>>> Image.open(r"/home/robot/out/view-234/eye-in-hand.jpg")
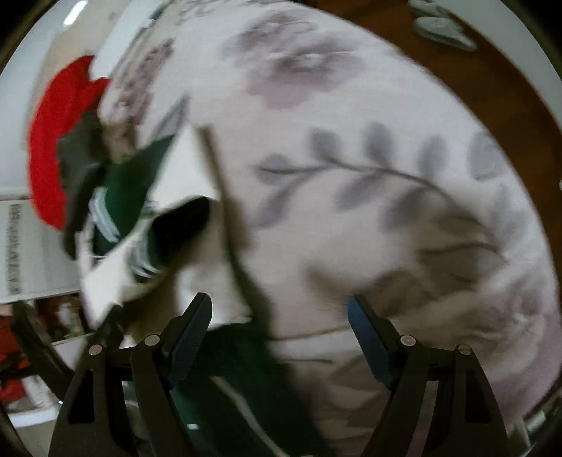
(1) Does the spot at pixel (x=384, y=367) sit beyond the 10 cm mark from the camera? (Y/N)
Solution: N
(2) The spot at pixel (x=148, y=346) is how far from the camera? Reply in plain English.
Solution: The distance from the camera to the spot at pixel (x=148, y=346) is 6.4 cm.
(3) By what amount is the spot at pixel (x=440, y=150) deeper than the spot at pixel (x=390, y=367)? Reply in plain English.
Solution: The distance from the camera to the spot at pixel (x=440, y=150) exceeds that to the spot at pixel (x=390, y=367) by 5.9 cm.
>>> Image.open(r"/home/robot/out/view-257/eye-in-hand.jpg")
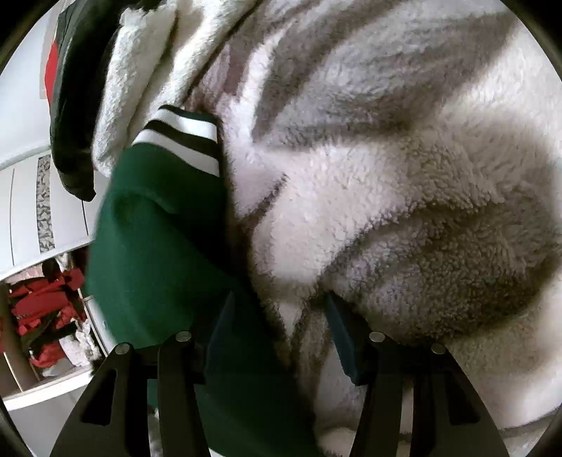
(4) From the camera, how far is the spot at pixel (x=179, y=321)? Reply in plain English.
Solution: Relative to the camera, the spot at pixel (x=179, y=321) sits at a depth of 10.1 cm.
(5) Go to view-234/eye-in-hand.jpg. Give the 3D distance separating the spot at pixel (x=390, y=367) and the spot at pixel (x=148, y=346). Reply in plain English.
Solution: The actual distance between the spot at pixel (x=390, y=367) and the spot at pixel (x=148, y=346) is close to 9.2 cm.
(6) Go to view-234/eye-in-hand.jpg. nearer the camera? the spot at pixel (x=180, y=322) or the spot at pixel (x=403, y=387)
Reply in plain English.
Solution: Of the spot at pixel (x=180, y=322) and the spot at pixel (x=403, y=387), the lower depth value goes to the spot at pixel (x=403, y=387).
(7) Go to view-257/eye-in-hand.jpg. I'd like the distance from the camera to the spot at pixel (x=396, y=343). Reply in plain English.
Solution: The camera's distance to the spot at pixel (x=396, y=343) comes out to 6.9 cm.
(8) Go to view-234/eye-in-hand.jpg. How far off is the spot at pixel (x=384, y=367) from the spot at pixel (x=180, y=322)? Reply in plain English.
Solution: As the crow flies, the spot at pixel (x=180, y=322) to the spot at pixel (x=384, y=367) is 8.7 cm.
